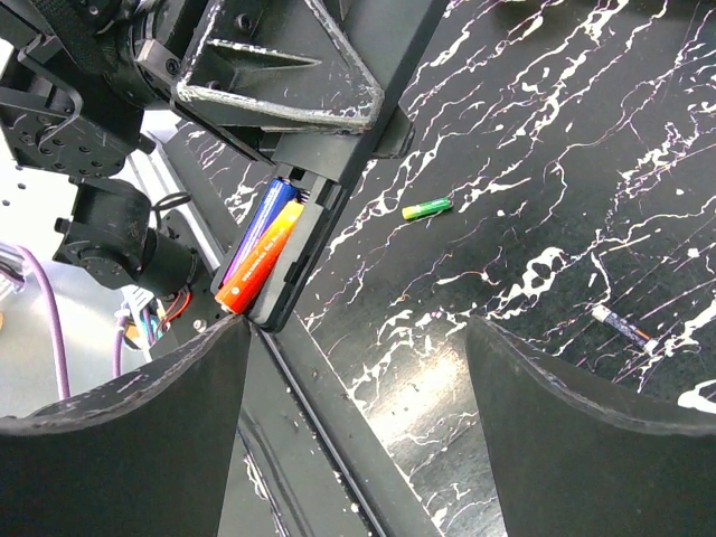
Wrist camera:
How far forward is the slim red-orange battery @ (237, 295), measured from the fingertips along where the gripper points? (in centimeters)

0.6 cm

Looking at the image, does the slim red-orange battery @ (237, 295) sit to the right of the end effector? Answer yes or no.

no

In 3D, how far are the fingertips from the seated blue-purple battery @ (280, 192)? (in centimeters)

5.5 cm

